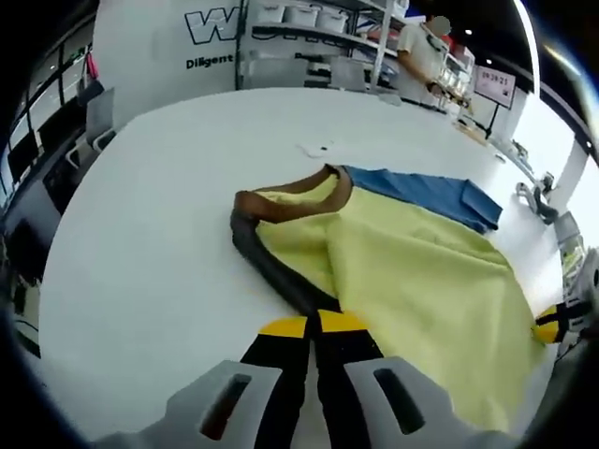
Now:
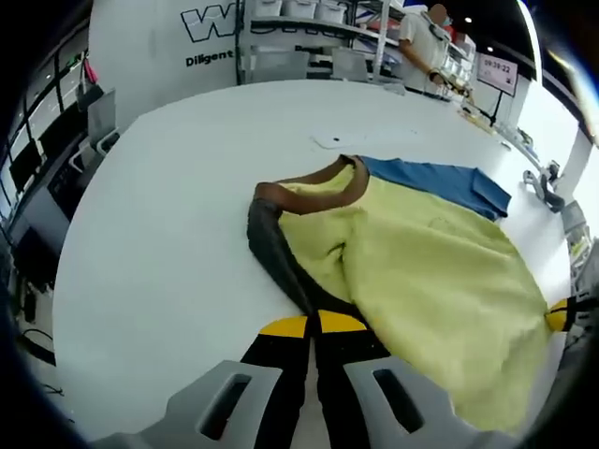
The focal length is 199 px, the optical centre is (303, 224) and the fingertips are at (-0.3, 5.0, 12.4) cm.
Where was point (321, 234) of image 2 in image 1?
[302, 242]
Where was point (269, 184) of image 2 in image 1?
[247, 193]
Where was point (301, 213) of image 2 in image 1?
[278, 222]
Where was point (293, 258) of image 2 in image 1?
[280, 263]
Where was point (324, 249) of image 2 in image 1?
[306, 256]
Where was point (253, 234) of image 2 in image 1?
[236, 239]
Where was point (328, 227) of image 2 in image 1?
[309, 236]
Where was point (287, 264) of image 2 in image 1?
[275, 268]
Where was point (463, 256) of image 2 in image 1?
[450, 266]
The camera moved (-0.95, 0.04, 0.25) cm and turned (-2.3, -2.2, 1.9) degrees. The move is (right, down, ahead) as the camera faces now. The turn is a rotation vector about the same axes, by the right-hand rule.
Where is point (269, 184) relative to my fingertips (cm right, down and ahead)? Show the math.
In image 1: (247, 193)
Lens distortion: too large to triangulate
Depth by eye ≈ 16.3 cm
Right of the camera = (x - centre x) × depth / focal length = (269 - 303) × 16.3 / 199 = -2.8 cm
Down from the camera = (y - centre y) × depth / focal length = (184 - 224) × 16.3 / 199 = -3.3 cm
Offset = (right, down, depth) - fingertips = (-2.8, -3.3, 16.3) - (-0.3, 5.0, 12.4) = (-2.5, -8.3, 3.9) cm
Between the fingers? no
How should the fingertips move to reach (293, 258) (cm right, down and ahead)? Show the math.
In image 1: (280, 263)
Lens distortion: small
Corrected for the turn = (280, 263) rotated by (2.3, 2.2, -1.9) degrees = (289, 255)
Parallax in x = 289 - 293 = -4 px, too small to triangulate
Depth by eye ≈ 13.9 cm
Right of the camera = (x - centre x) × depth / focal length = (293 - 303) × 13.9 / 199 = -0.7 cm
Down from the camera = (y - centre y) × depth / focal length = (258 - 224) × 13.9 / 199 = 2.4 cm
Offset = (right, down, depth) - fingertips = (-0.7, 2.4, 13.9) - (-0.3, 5.0, 12.4) = (-0.4, -2.6, 1.5) cm
Between the fingers? no
